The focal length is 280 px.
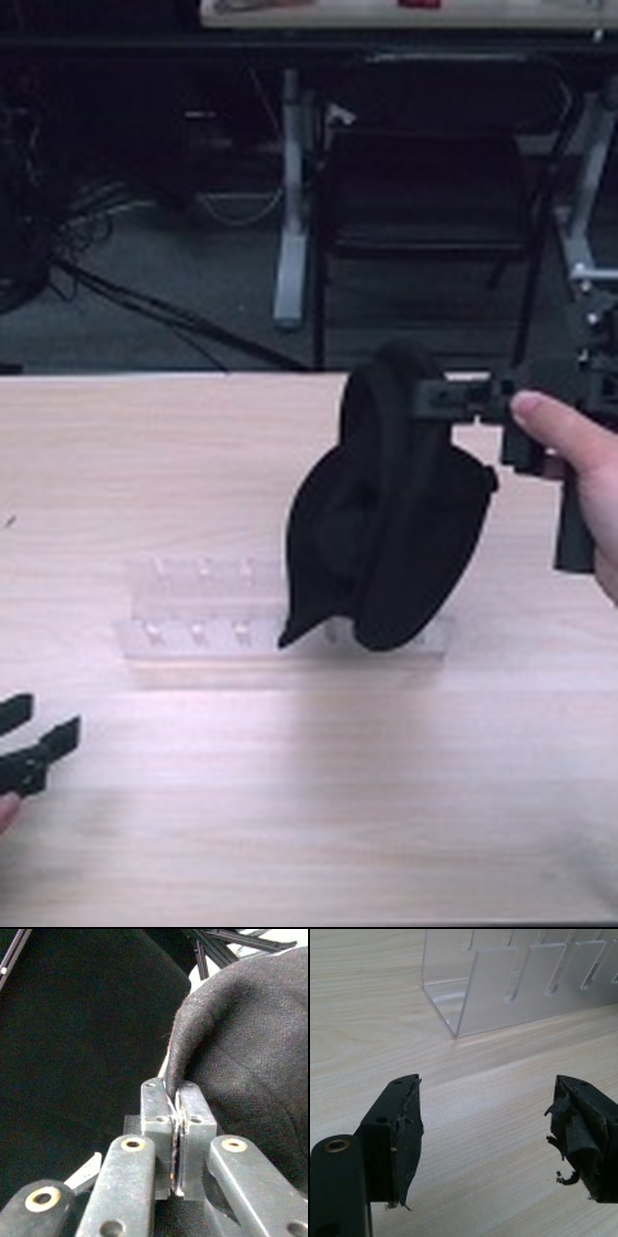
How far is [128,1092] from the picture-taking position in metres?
1.430

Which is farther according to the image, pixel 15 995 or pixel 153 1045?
pixel 153 1045

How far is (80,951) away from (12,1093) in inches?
26.32

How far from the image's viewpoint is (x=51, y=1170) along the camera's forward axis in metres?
1.280

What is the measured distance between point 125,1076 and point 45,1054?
0.402 metres

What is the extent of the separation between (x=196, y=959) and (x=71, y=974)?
78.1 cm

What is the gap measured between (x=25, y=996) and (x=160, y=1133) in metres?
1.184

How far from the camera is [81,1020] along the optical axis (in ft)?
4.042

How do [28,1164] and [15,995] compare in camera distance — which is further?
[28,1164]

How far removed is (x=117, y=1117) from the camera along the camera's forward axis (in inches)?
55.74

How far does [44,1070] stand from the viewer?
3.869ft

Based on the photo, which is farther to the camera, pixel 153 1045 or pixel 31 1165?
pixel 153 1045

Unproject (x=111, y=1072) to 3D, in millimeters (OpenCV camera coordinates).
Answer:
(-210, -53, 1353)

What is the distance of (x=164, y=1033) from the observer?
1.487 meters

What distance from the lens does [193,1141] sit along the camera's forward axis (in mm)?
82

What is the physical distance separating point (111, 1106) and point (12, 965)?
0.740m

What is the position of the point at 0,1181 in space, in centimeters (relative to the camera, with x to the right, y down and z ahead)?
(-66.2, 42.4, 116.8)

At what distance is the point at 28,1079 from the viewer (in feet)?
3.774

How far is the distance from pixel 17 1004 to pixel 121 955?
521 millimetres

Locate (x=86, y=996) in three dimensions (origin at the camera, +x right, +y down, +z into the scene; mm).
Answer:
(-300, -385, 1226)

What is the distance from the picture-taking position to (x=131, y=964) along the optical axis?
1317 mm

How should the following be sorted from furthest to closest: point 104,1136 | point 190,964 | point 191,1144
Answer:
point 190,964 > point 104,1136 > point 191,1144

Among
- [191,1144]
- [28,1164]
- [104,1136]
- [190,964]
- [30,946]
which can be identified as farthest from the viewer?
[190,964]
